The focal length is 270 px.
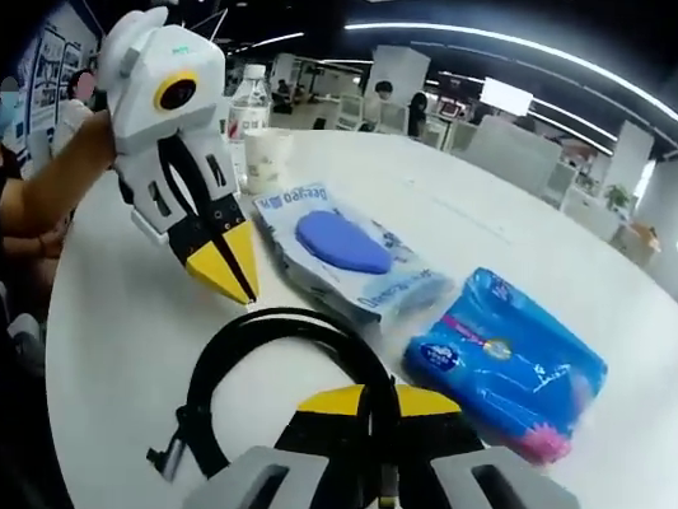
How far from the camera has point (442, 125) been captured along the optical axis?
8.881 ft

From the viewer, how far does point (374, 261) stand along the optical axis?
24.0cm

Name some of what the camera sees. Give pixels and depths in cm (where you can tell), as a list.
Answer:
- paper cup (270, 157): 31.2 cm
- water bottle (244, 106)

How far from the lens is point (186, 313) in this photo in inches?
6.92

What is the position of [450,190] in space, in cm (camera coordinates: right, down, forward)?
(23.6, -14.1, 53.1)

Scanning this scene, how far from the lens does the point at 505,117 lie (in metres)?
2.53

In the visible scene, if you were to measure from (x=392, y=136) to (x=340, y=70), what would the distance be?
4383 millimetres

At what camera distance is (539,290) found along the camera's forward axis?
0.27m

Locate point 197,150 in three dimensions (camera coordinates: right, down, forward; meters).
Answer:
(-0.097, -0.070, 0.154)

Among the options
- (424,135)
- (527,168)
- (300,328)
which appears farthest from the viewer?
(424,135)

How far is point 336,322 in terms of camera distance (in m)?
0.17

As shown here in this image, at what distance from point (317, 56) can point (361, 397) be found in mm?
5720

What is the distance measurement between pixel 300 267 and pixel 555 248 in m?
0.48

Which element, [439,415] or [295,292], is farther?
[295,292]

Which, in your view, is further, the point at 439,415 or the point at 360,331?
the point at 360,331

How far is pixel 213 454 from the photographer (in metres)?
0.09

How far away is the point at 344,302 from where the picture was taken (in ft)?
0.62

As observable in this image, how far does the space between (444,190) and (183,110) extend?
19.78 inches
